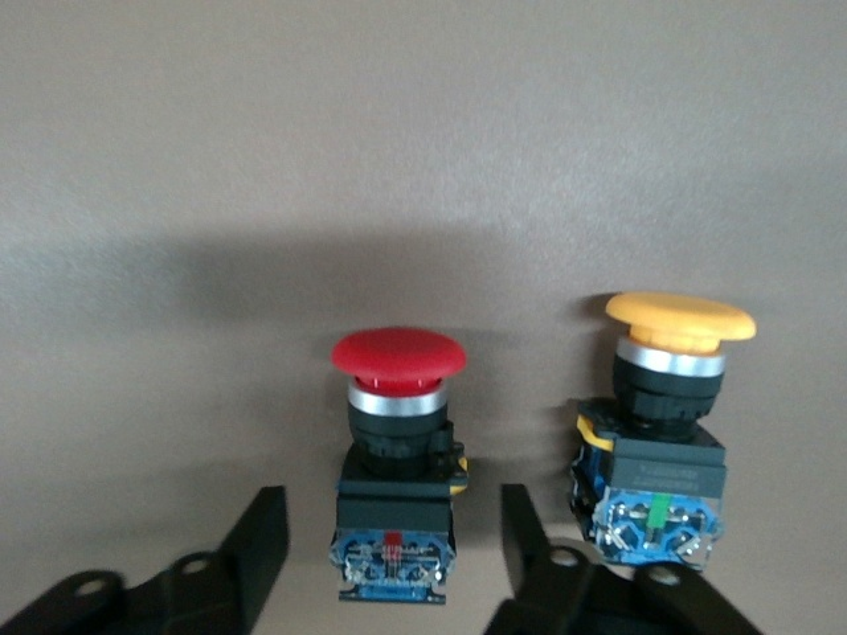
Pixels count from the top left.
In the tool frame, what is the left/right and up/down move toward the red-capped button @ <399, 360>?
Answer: Right 0.003 m, up 0.051 m
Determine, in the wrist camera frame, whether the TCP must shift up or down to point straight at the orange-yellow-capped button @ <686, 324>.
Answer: Up
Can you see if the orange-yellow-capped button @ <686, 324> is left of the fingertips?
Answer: No
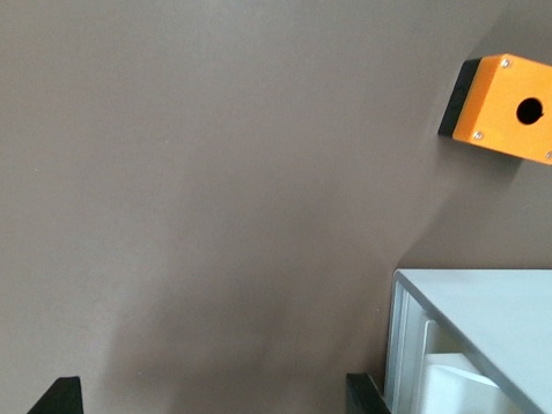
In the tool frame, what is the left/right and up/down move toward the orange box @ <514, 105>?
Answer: Right 0.230 m, up 0.129 m
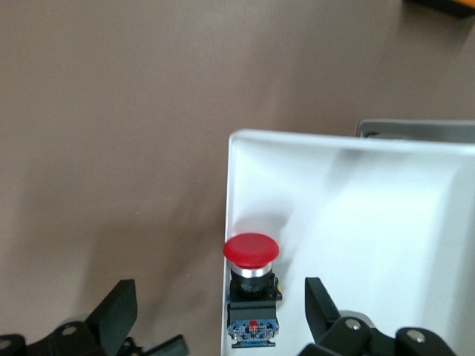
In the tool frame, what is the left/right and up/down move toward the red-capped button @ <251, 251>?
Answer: Right 0.019 m, up 0.005 m
